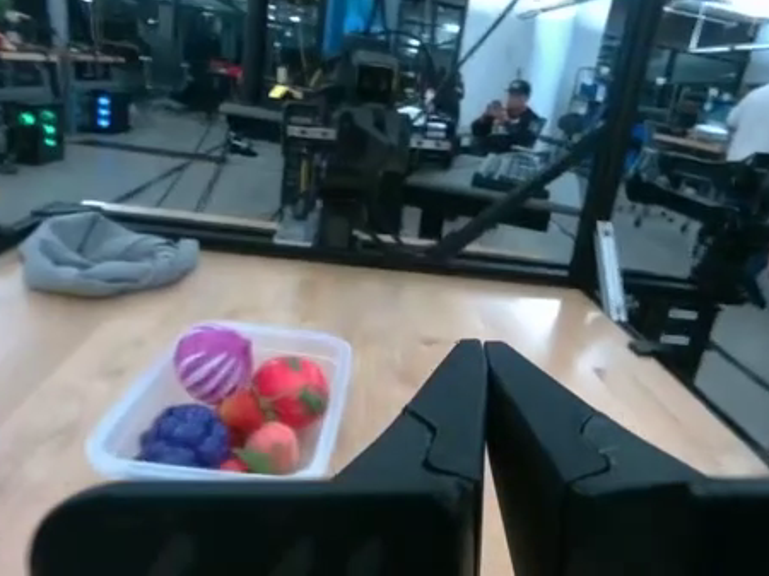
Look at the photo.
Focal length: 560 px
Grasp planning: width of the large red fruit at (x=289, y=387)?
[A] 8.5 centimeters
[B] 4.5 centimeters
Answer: [B] 4.5 centimeters
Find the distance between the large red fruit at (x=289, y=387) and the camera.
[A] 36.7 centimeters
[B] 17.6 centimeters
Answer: [A] 36.7 centimeters
